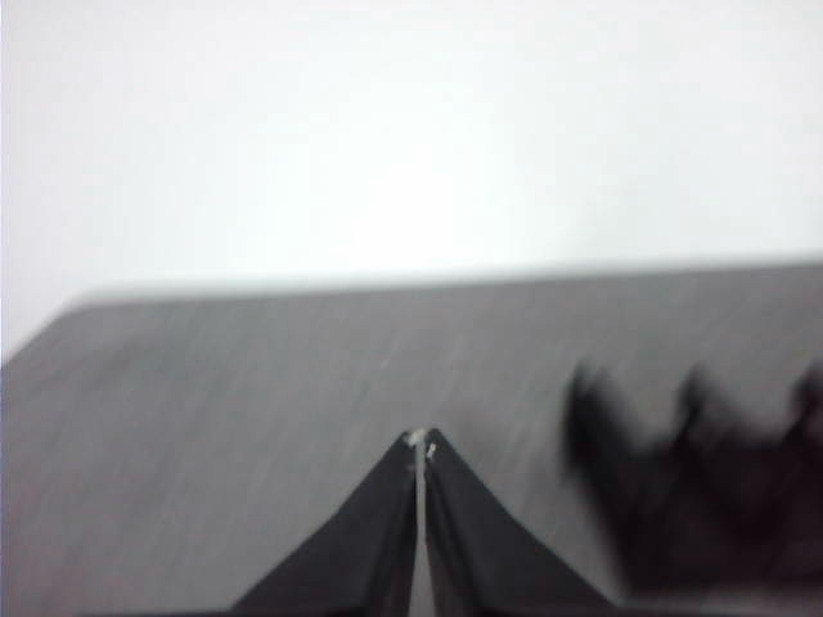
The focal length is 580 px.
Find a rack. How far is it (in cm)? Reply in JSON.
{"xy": [700, 495], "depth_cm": 36.9}
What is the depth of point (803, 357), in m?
0.54
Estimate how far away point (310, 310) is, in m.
0.66
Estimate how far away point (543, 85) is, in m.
0.67
